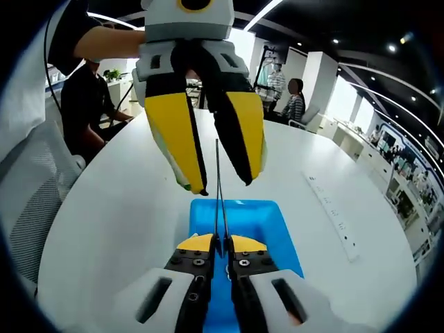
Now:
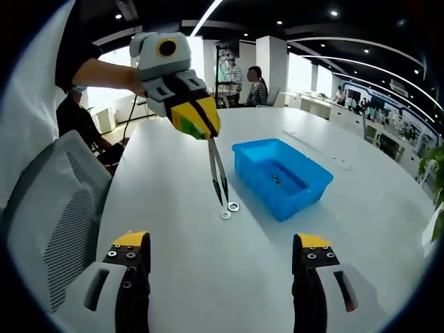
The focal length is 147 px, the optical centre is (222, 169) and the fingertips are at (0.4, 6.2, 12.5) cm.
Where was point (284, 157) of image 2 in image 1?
[270, 226]
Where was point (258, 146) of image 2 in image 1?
[242, 208]
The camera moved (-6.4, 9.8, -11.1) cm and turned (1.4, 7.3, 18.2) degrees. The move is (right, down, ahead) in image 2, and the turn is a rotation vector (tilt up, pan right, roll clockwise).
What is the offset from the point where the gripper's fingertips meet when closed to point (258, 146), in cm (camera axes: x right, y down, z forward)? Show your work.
In image 1: (242, 208)
Lens distortion: small
Without the rotation = (242, 208) rotated by (-1.4, -7.3, -18.2) degrees = (235, 206)
Parallax in y = 206 - 146 = 60 px
Pixels from centre = 206 - 169 = 37 px
Depth = (focal length * move down - pixels from centre * move ahead) / parallax = (147 * 9.8 - 37 * (-11.1)) / 60 = (1440.6 - (-410.7)) / 60 = 1851.3 / 60 = 30.9 cm
Right of the camera ~ 7.7 cm
Down from the camera ~ -5.1 cm
Offset = (right, down, depth) - fingertips = (7.7, -5.1, 30.9) - (0.4, 6.2, 12.5) = (7.3, -11.3, 18.4) cm
Between the fingers? no
